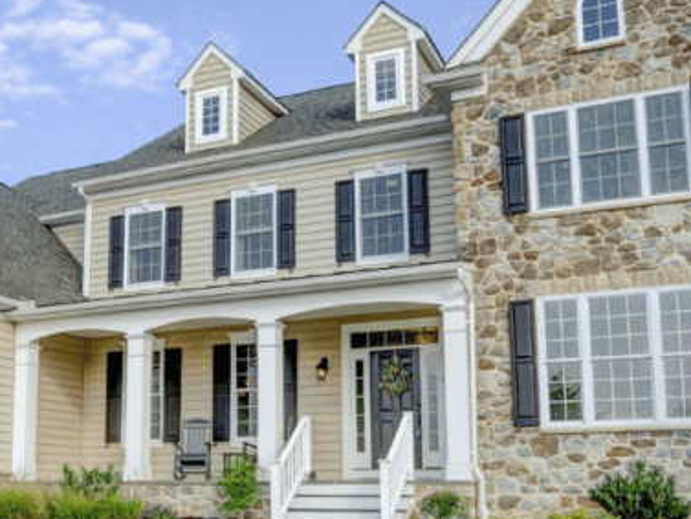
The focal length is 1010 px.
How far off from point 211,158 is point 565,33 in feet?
22.3

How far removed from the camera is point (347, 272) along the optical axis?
1572 cm

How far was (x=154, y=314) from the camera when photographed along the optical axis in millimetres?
16377

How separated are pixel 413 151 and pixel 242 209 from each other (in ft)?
11.0

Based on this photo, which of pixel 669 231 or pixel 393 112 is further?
pixel 393 112

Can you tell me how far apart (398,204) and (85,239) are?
6644 mm

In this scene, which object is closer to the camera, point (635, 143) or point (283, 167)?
point (635, 143)

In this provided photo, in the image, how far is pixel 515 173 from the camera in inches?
545

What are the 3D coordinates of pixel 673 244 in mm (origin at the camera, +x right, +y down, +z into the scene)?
(4053, -187, 12964)

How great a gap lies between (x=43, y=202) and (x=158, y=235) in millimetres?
5083

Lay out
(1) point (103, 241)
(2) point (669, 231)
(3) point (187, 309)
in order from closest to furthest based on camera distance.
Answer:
1. (2) point (669, 231)
2. (3) point (187, 309)
3. (1) point (103, 241)

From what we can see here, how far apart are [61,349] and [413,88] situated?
26.4ft

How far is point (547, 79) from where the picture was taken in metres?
13.9

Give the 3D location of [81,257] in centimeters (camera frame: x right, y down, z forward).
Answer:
(-568, -4, 2127)

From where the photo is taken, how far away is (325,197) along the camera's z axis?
56.5ft

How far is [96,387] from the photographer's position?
19.0 metres

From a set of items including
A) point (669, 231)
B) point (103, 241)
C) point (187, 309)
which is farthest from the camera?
point (103, 241)

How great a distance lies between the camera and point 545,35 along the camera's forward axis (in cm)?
1403

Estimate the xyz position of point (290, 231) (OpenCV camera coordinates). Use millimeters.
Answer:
(-958, -475, 17355)

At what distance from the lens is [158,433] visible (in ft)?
59.3

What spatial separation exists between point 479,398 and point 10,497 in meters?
6.72

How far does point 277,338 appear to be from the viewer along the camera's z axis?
15.3 m

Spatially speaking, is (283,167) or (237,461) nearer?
(237,461)
